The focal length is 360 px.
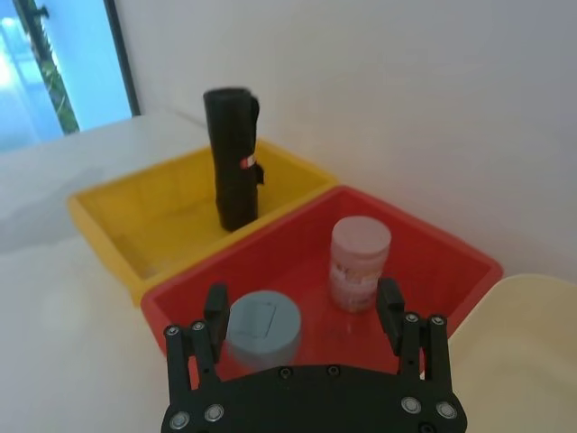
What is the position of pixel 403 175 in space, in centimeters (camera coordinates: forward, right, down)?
(40.9, 13.1, -4.8)

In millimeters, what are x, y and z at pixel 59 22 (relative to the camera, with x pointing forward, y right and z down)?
(1062, -696, -589)

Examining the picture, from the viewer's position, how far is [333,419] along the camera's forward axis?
96mm

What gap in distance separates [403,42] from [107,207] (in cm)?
35.7

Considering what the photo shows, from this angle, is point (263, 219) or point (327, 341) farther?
point (263, 219)

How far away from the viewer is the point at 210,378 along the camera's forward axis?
0.124 meters

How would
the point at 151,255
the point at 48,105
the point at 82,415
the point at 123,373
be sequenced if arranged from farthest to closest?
the point at 48,105, the point at 151,255, the point at 123,373, the point at 82,415

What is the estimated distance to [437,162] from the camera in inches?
14.68

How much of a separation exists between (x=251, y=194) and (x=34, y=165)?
393 millimetres

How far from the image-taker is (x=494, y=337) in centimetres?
30.2

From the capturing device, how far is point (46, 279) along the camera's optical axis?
0.368 metres

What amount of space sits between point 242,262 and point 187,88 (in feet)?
1.576

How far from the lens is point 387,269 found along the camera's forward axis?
1.210 ft

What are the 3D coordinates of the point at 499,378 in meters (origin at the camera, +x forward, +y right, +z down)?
(0.284, 0.169, 0.131)

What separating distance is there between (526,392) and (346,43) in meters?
0.371

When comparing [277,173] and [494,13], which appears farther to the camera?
[277,173]

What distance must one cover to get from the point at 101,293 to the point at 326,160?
31.6 centimetres

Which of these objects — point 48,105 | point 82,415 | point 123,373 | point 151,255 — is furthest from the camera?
point 48,105

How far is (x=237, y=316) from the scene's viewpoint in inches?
9.12

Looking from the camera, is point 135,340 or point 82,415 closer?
point 82,415

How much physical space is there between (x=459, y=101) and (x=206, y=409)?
33.7 cm

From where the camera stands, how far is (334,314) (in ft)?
1.089

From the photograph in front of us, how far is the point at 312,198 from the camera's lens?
0.368 metres
